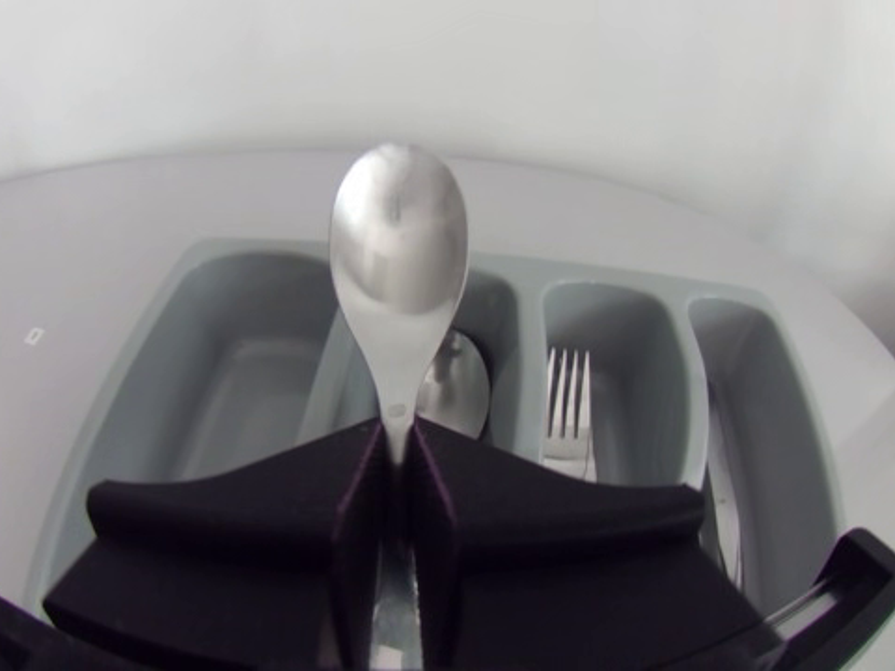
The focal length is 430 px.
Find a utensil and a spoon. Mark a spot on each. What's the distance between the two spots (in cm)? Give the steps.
Utensil: at (454, 390), depth ≈ 16.8 cm
Spoon: at (401, 232), depth ≈ 10.5 cm
Offset in the image plane ≈ 5.5 cm
Depth offset = 16.8 - 10.5 = 6.3 cm
Distance = √(offset in the image plane² + depth offset²) = √(5.5² + 6.3²) = 8.4 cm
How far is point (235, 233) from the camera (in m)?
0.288
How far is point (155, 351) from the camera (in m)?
0.150
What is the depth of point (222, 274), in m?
0.178
